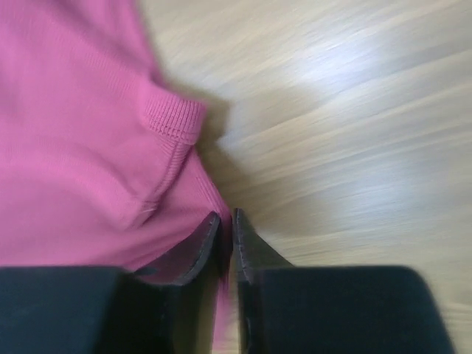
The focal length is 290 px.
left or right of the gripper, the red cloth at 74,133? left
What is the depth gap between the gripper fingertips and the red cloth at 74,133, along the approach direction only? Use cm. 5.5
